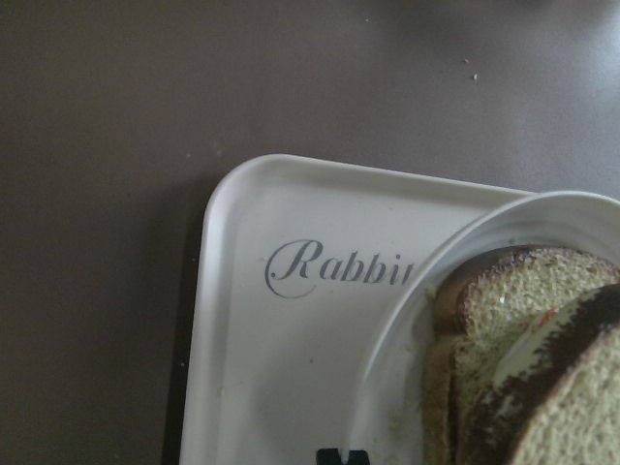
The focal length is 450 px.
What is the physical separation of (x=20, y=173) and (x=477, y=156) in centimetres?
21.1

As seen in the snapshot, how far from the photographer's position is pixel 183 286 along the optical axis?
0.186 metres

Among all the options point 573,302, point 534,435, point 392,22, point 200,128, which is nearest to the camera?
point 534,435

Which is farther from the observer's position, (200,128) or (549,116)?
(549,116)

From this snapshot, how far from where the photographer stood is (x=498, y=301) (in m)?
0.151

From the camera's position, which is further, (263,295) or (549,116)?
(549,116)

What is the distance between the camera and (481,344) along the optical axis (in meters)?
0.146

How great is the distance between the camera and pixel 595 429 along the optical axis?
12.4cm

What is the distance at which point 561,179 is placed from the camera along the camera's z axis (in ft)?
0.822

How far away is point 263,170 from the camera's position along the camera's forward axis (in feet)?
0.646

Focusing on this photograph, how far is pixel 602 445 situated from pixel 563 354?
28mm

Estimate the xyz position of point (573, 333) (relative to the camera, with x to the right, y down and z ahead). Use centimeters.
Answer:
(7.5, 2.8, 12.9)

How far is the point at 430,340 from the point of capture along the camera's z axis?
0.164 metres

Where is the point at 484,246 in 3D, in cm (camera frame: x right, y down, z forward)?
(7.0, 0.5, 18.2)

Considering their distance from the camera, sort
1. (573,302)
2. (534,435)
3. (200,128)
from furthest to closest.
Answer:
(200,128) > (573,302) > (534,435)

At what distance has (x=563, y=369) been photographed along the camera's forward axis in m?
0.122

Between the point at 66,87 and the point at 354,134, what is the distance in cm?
12.7

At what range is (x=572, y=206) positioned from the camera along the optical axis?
7.56 inches

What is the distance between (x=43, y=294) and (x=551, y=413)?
17.7 centimetres

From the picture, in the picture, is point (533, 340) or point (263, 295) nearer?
point (533, 340)

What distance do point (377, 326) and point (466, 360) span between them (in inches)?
2.30

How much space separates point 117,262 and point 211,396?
0.066 meters

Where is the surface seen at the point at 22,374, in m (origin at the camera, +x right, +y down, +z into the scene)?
(-0.107, 0.052, 0.167)
